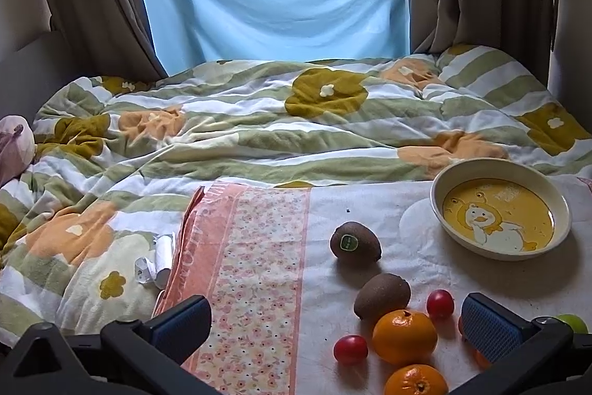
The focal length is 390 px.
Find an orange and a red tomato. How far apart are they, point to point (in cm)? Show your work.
Orange: at (404, 336), depth ≈ 34.2 cm
Red tomato: at (352, 348), depth ≈ 36.0 cm
Difference across the image ≈ 5.0 cm
Depth difference = 36.0 − 34.2 = 1.8 cm
Straight-line distance = √(difference across the image² + depth difference²) = √(5.0² + 1.8²) = 5.3 cm
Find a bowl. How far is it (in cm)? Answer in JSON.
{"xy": [488, 227], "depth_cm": 49.0}
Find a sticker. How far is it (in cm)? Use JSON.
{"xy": [348, 244], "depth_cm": 45.0}
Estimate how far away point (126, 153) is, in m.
1.063
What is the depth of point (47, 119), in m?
1.073
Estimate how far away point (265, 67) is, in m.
1.291
